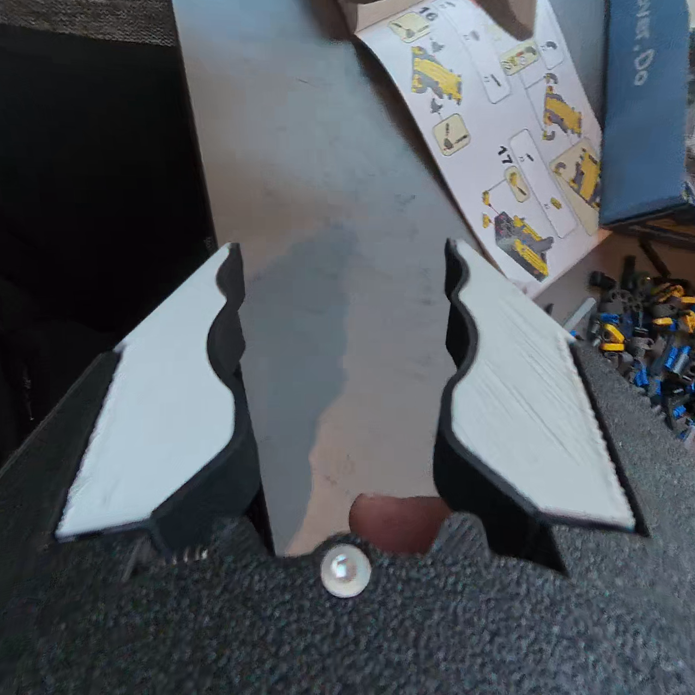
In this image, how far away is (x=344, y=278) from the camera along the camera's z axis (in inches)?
8.96

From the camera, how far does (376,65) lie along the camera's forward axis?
0.226 m

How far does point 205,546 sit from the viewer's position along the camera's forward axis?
0.240 feet

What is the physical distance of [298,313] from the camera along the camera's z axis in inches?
8.72

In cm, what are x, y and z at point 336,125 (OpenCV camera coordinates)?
(-0.6, -12.1, 22.1)

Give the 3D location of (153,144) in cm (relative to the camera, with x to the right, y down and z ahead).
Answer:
(-14.1, -15.1, 30.1)

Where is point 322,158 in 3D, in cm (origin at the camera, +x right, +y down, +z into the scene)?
(-1.4, -10.2, 22.0)

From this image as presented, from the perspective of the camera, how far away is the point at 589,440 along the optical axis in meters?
0.075

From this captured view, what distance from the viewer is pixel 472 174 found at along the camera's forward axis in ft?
0.802

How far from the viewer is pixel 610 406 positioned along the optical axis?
0.081m

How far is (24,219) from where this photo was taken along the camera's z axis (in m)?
0.272

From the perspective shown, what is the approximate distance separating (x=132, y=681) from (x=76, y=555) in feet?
0.065

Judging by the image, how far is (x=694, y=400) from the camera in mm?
306
